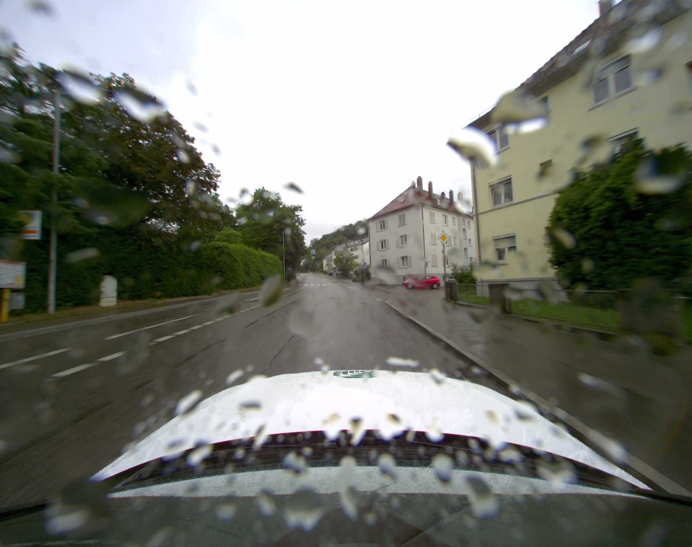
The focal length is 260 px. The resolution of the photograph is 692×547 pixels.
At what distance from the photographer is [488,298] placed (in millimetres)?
8384

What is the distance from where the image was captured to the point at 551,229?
25.5 ft

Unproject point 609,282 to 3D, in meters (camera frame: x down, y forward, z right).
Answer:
(0.26, 6.44, 6.44)

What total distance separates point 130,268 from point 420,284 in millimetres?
23355

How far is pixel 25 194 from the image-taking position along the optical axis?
27.2 ft

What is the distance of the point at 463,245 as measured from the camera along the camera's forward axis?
36.7 metres

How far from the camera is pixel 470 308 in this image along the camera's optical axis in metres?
8.93

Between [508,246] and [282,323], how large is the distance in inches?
446

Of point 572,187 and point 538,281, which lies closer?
point 572,187

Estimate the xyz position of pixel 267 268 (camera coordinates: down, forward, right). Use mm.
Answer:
(-381, 30568, -9798)

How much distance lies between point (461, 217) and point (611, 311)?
34.3 m

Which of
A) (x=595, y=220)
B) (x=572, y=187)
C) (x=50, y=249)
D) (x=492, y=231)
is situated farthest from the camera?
(x=492, y=231)

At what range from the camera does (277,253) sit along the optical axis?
4025 cm

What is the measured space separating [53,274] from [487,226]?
60.0 ft

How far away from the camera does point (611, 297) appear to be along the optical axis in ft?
15.4

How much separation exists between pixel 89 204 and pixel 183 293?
7.28 metres

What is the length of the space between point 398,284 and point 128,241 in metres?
27.5

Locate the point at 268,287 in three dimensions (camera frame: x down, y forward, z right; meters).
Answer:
(1.71, 29.45, -9.39)

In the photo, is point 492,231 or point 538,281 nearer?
point 538,281

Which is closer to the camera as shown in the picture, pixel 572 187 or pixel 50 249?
pixel 572 187

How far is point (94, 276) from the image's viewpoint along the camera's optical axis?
10.6m

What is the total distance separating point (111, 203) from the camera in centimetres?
1050

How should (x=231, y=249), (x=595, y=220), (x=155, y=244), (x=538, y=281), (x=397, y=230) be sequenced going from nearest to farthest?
(x=595, y=220)
(x=538, y=281)
(x=155, y=244)
(x=231, y=249)
(x=397, y=230)
